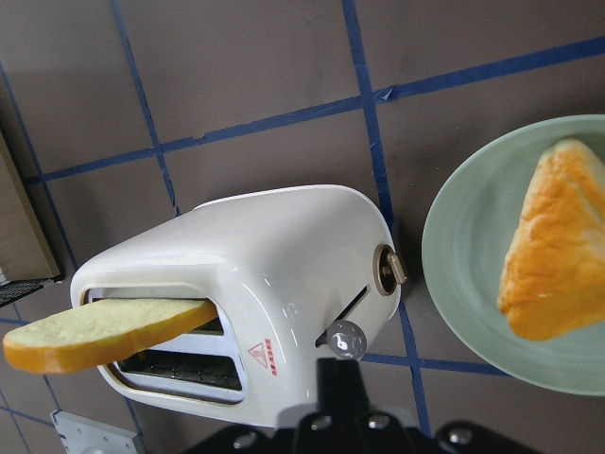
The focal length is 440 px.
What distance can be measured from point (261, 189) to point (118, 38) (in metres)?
0.217

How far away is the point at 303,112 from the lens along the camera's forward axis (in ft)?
1.223

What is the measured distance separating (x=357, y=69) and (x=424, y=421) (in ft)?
1.085

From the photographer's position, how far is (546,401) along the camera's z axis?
0.355 meters

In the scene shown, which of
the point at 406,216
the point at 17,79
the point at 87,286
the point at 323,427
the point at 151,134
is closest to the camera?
the point at 323,427

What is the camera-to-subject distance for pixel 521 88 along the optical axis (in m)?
0.289

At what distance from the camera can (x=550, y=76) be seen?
0.279 metres

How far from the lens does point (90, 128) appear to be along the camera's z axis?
517mm

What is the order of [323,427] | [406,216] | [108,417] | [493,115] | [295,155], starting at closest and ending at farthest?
[323,427] < [493,115] < [406,216] < [295,155] < [108,417]

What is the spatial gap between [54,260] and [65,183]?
0.143m

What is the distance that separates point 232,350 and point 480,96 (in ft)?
0.785

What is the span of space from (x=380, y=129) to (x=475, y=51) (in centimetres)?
8.7

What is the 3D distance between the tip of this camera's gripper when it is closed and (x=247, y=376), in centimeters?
12.9

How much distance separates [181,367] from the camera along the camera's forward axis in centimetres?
34.2

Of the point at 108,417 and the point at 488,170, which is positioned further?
the point at 108,417

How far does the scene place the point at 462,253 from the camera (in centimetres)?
34.0

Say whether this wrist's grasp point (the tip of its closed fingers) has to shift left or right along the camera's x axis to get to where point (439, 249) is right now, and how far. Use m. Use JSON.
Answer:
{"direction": "right", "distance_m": 0.090}

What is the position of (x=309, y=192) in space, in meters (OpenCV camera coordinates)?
(0.001, -0.027, 0.367)

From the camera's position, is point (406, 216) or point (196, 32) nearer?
point (406, 216)

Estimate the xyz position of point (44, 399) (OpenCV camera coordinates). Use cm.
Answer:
(-52.7, 35.1, 86.9)

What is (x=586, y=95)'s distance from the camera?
27.3cm

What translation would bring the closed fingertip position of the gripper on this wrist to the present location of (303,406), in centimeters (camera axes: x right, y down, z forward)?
(-1.3, 4.8, 9.8)

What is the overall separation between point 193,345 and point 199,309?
0.114 ft

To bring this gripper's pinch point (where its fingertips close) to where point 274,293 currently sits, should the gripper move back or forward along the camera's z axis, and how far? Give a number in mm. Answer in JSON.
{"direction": "forward", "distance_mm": 88}

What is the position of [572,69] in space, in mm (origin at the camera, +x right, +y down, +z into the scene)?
(165, -97, 272)

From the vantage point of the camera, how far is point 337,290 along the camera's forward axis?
0.278m
